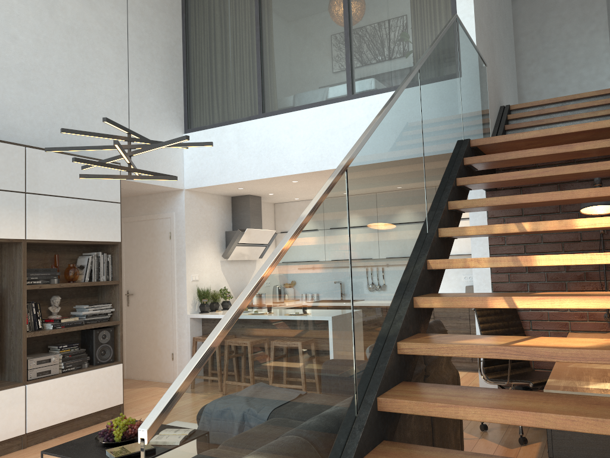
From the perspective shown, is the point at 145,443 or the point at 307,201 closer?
the point at 145,443

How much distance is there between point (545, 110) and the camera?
18.0ft

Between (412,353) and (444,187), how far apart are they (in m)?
1.40

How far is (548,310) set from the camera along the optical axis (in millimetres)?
4524

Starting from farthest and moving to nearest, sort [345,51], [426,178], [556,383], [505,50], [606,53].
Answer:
[606,53] → [505,50] → [345,51] → [426,178] → [556,383]

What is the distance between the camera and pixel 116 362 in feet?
16.8

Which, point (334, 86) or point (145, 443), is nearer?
point (145, 443)

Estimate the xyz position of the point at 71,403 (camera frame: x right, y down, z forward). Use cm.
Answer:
(-206, 153, 464)

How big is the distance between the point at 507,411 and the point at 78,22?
5.42 m

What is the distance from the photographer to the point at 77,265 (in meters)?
5.09

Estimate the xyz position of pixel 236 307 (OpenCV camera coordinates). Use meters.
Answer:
(-0.18, 0.20, 1.37)

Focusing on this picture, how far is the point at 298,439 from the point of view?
1.59 meters

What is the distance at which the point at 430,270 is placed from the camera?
2.77 metres

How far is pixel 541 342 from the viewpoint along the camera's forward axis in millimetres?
2106

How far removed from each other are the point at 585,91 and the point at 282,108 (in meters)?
5.08

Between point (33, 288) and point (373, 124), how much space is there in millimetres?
3468

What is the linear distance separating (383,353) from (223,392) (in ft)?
3.47

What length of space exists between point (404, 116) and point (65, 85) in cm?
390

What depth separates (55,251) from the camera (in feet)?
16.3

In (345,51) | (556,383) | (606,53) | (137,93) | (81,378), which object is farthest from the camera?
(606,53)

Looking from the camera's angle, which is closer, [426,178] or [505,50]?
[426,178]

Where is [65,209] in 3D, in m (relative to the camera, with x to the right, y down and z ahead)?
(-2.14, -0.18, 4.73)

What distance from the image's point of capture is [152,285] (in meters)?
6.81
